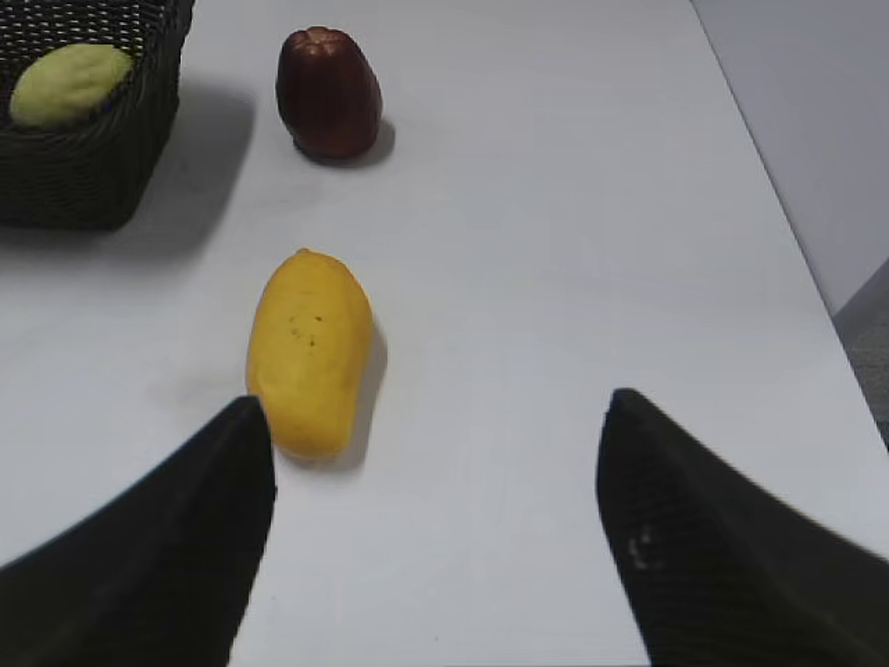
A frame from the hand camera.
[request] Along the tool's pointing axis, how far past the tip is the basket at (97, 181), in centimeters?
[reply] Approx. 31.0 cm.
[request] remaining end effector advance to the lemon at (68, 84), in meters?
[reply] Approx. 0.377 m.
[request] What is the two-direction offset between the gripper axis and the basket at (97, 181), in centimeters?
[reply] Left by 19.9 cm; down by 2.7 cm.
